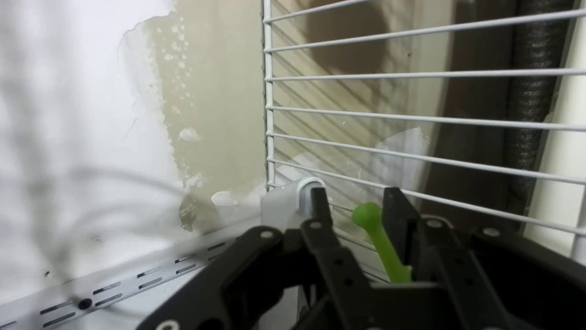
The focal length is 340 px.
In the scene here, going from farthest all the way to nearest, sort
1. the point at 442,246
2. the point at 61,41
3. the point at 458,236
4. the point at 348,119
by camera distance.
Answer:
the point at 348,119 > the point at 61,41 > the point at 458,236 > the point at 442,246

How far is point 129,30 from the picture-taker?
0.26m

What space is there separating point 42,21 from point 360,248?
0.28 metres

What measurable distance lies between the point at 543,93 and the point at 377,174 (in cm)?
66.7

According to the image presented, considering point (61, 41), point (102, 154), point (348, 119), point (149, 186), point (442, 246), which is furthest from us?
point (348, 119)

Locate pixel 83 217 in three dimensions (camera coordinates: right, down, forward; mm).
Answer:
(-162, 39, 257)

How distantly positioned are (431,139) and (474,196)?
0.36 meters

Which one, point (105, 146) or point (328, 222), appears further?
point (105, 146)

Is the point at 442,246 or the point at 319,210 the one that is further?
the point at 319,210

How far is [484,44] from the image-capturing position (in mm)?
782

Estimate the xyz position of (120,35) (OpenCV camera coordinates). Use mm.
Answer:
(-132, -100, 254)

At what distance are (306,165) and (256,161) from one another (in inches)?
3.32

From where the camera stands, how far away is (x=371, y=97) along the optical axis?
1.639ft

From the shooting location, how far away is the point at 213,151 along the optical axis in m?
0.32

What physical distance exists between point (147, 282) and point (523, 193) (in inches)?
43.88

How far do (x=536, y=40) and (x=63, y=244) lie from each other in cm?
107.3

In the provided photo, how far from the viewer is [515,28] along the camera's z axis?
0.89 meters

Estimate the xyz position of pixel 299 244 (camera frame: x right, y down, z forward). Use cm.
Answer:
(0.2, 2.8, 12.2)

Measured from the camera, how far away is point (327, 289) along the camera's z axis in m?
0.09

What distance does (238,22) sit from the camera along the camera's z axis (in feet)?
1.04

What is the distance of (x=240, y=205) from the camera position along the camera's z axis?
0.35 meters

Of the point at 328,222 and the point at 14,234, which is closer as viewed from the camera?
the point at 328,222

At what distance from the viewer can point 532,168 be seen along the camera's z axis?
963 millimetres
